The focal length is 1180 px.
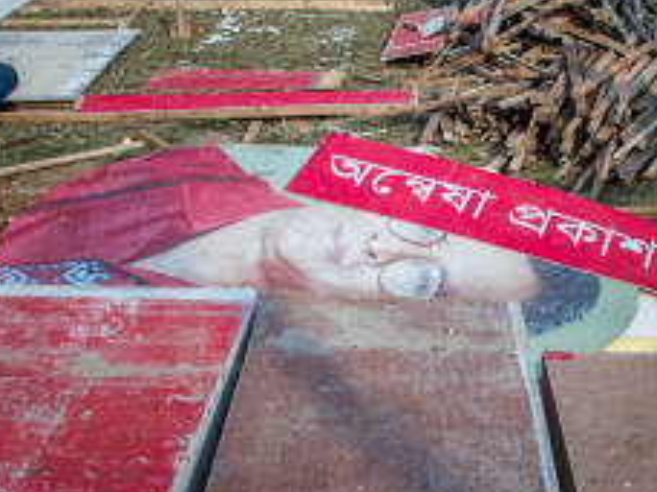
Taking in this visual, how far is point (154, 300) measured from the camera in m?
3.62

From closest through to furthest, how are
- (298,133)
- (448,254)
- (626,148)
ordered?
(448,254)
(626,148)
(298,133)

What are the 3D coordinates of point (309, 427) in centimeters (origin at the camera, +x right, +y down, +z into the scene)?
(-4, 44, 290)

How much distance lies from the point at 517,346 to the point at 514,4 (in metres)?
6.20

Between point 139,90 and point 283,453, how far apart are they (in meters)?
6.67

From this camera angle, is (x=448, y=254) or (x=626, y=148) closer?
(x=448, y=254)

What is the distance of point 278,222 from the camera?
5133 millimetres

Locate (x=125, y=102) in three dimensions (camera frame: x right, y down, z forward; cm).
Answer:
(-144, -103, 851)

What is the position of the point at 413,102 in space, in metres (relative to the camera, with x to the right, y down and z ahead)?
(0.60, -1.01, 8.16)

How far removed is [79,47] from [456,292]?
6727 mm

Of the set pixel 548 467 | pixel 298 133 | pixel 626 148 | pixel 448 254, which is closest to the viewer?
pixel 548 467

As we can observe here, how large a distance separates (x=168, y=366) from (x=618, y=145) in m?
4.16

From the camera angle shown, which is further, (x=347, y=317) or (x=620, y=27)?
(x=620, y=27)

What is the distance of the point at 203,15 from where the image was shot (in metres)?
12.3

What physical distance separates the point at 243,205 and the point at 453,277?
110 cm

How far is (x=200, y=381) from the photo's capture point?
3.10m

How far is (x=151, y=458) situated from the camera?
272 cm

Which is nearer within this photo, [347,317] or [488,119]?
[347,317]

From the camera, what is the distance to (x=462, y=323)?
11.5ft

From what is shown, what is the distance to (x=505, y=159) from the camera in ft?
22.7

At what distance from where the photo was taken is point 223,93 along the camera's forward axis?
8657mm

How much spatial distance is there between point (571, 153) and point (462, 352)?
12.3 feet

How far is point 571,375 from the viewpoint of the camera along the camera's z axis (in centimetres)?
312
